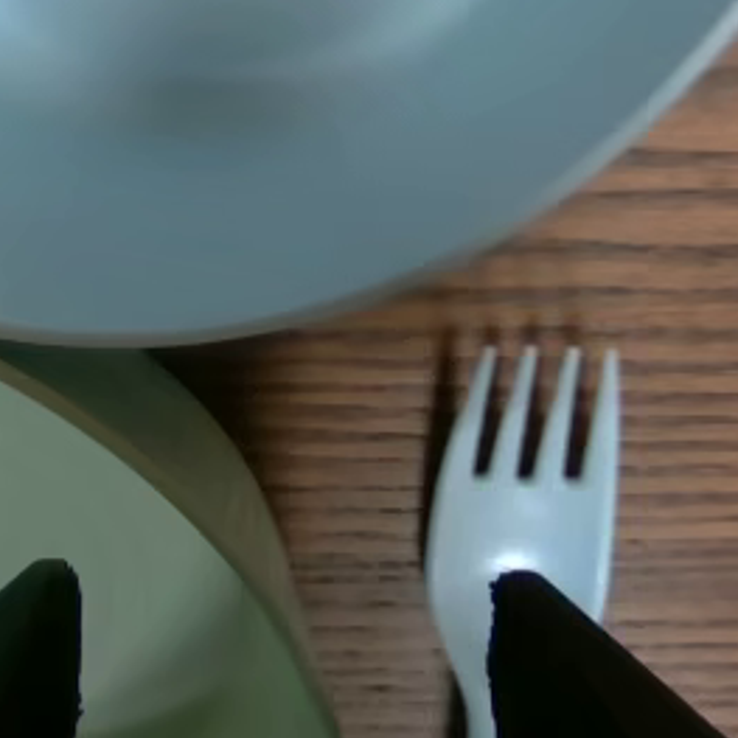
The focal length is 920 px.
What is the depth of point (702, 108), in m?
0.11
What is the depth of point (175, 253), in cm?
8.8
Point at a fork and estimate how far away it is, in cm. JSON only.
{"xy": [517, 520], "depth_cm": 12.3}
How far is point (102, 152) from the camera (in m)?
0.11
